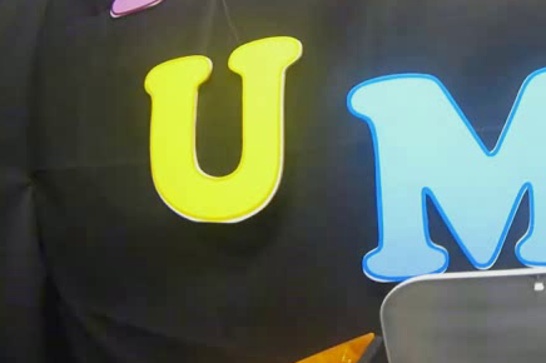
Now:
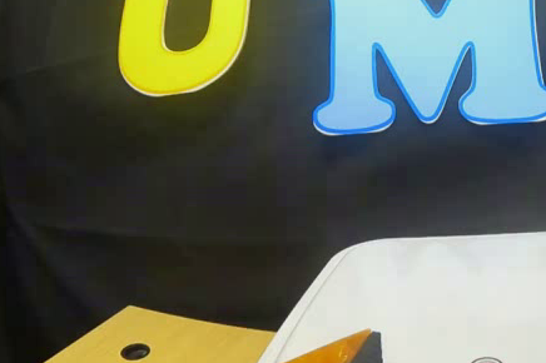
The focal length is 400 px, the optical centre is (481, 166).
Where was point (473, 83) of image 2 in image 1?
[531, 226]
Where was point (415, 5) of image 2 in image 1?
[466, 141]
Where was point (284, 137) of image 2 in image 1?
[333, 272]
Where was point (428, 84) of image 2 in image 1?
[483, 230]
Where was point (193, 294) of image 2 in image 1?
out of view
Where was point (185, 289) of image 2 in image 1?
out of view
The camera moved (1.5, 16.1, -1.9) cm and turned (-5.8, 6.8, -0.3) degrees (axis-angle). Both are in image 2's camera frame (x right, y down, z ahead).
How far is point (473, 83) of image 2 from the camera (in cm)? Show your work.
Match in image 1: (531, 226)
Lens distortion: too large to triangulate
Estimated depth ≈ 53.8 cm
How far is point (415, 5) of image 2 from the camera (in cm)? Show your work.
Match in image 1: (466, 141)
Lens distortion: too large to triangulate
Estimated depth ≈ 50.9 cm
